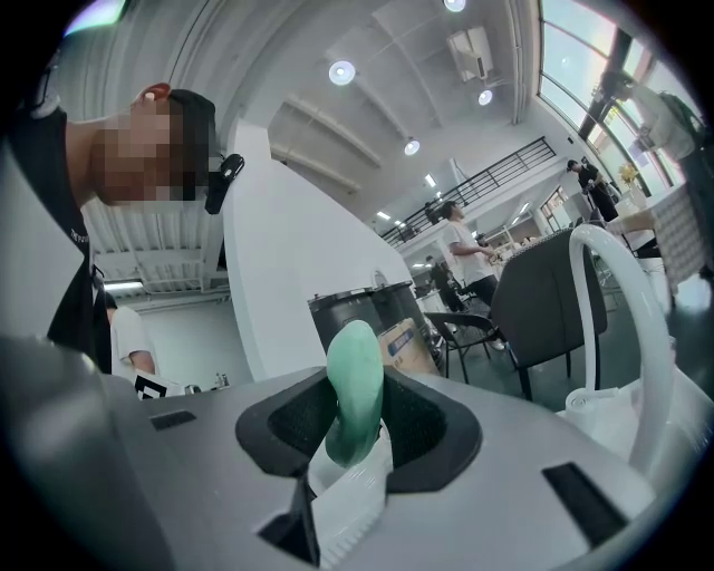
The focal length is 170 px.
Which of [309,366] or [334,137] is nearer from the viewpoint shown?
[309,366]

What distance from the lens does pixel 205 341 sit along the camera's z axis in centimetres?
230.3

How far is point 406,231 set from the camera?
5.608 metres

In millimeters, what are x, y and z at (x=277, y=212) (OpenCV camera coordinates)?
(-371, -338, 702)

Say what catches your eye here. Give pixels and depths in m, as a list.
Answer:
- soap (358, 375): 0.083 m

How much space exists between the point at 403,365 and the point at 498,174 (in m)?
5.410

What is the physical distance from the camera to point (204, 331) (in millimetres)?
2377

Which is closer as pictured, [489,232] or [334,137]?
[334,137]

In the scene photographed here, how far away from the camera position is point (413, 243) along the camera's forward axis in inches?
201.01

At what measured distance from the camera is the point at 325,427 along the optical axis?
80 millimetres

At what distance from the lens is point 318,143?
383.5 cm

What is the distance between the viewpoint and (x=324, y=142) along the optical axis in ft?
12.674

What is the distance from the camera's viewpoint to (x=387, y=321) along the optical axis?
1.462 m

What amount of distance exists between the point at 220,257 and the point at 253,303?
2525 millimetres

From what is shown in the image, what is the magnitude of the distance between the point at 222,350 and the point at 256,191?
3099 mm

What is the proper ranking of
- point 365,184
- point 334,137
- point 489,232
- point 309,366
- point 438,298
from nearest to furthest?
point 309,366 < point 438,298 < point 334,137 < point 489,232 < point 365,184

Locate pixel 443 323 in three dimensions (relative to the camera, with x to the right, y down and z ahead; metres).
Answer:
(0.581, 0.260, 1.066)

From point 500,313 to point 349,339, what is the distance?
641 mm
